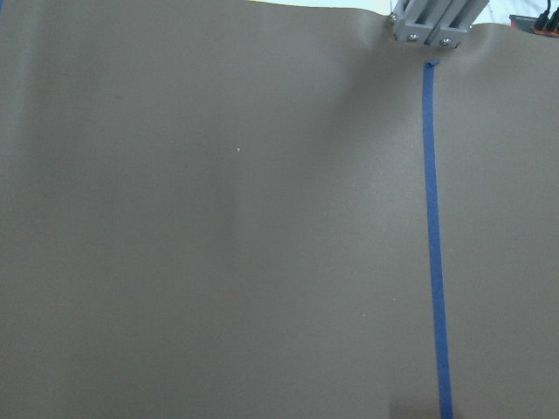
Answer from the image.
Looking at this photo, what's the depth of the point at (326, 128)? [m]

0.362 metres.

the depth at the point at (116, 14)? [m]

0.374 metres.

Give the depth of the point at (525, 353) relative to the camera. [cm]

32.7 centimetres.

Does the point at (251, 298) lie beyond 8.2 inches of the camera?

Yep.

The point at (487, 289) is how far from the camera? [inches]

13.3 inches.

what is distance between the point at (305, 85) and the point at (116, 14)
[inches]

7.3 inches.

